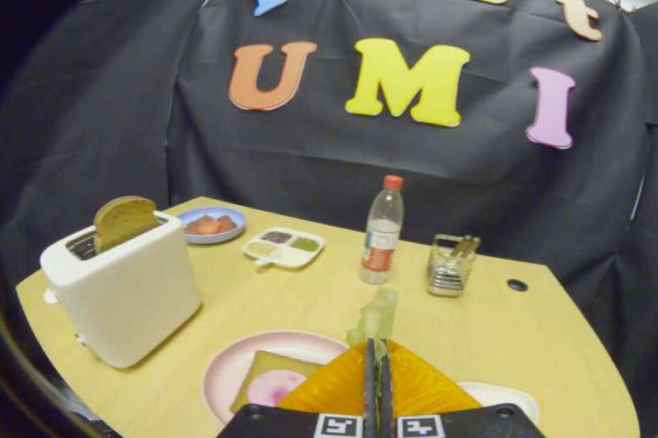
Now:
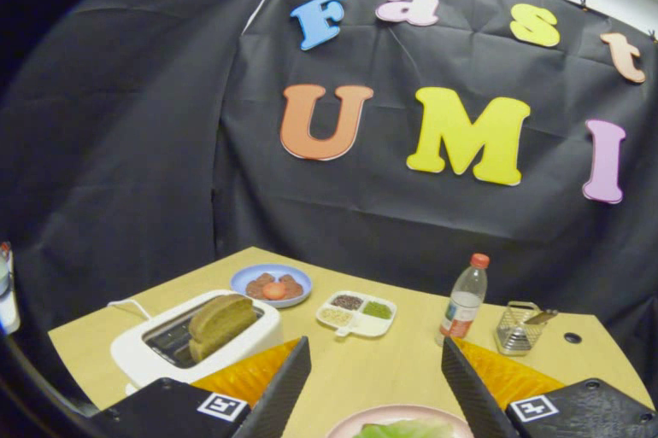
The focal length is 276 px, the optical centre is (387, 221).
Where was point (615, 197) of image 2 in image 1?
[564, 142]
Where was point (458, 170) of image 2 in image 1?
[395, 112]
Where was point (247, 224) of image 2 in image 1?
[199, 177]
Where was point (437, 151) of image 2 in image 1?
[375, 95]
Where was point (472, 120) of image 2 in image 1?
[409, 66]
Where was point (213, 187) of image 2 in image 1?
[169, 145]
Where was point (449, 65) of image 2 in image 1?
[391, 19]
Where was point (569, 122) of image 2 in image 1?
[513, 70]
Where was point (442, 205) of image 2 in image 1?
[380, 146]
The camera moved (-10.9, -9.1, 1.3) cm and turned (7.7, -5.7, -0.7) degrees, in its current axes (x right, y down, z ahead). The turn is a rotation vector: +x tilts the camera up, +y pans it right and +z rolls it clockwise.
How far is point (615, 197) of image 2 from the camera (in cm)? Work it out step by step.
Match in image 1: (564, 142)
Lens distortion: too large to triangulate
Depth ≈ 66.4 cm
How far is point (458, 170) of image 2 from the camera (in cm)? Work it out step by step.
Match in image 1: (395, 112)
Lens distortion: too large to triangulate
Depth ≈ 80.1 cm
